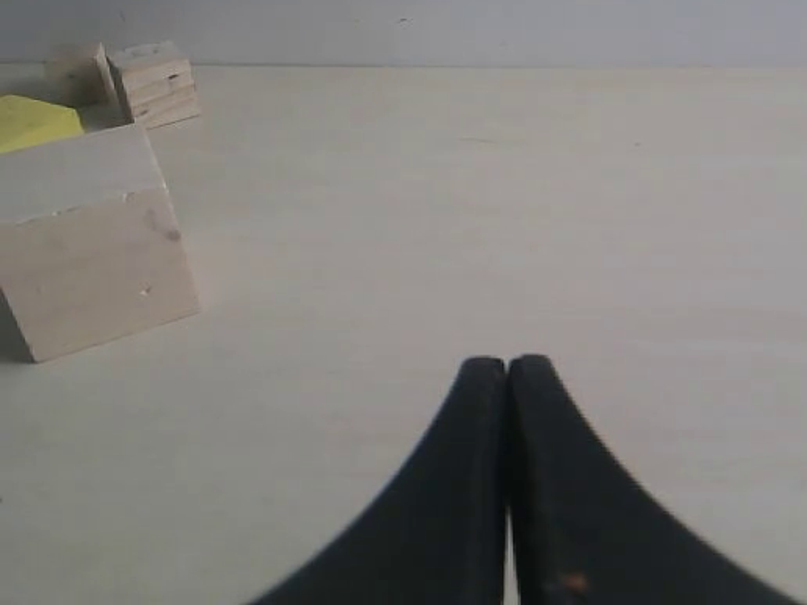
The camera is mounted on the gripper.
**Question:** Quick one: fingertip distance to the small wood cube near (x=96, y=272)? Give it in cm.
**Answer:** 32.1cm.

